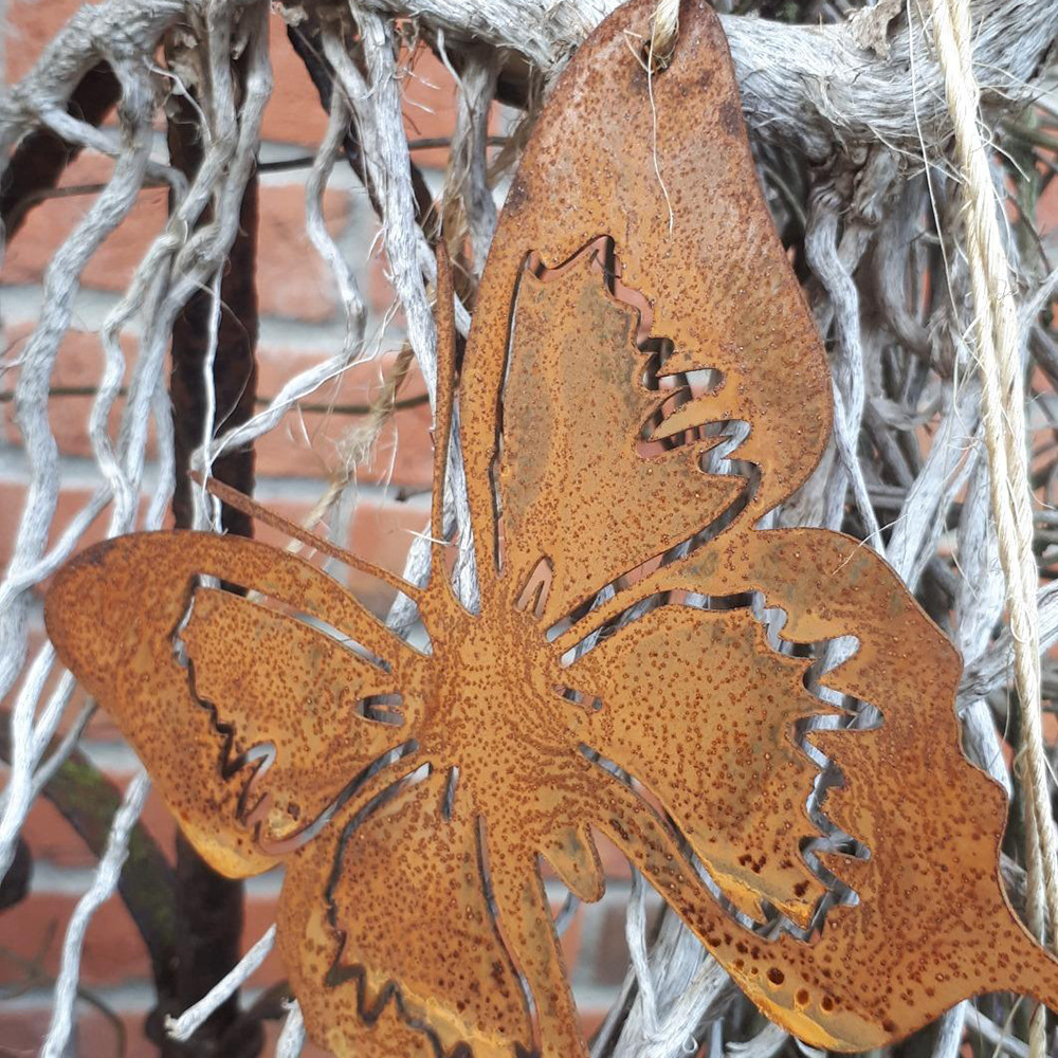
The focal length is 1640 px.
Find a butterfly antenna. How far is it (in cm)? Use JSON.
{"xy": [442, 391], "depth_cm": 24.2}
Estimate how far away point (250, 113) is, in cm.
26.5
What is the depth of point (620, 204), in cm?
22.2
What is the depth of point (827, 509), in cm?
24.4
